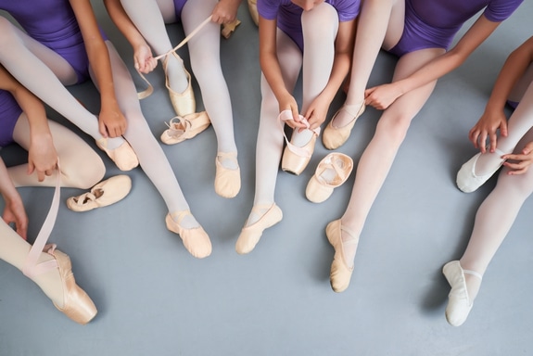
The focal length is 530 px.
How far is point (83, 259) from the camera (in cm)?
127.6
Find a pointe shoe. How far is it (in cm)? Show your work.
Position in the image: (72, 291)
Endpoints: (53, 245), (85, 323)
Apparent size = √((85 - 53)² + (323 - 245)²) = 84 px
Actual size ≈ 19.0 cm
Distance = focal length · actual size / apparent size = 530 · 19.0 / 84 = 119.9 cm
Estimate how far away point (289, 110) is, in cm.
122.4
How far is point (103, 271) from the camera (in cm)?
126.0
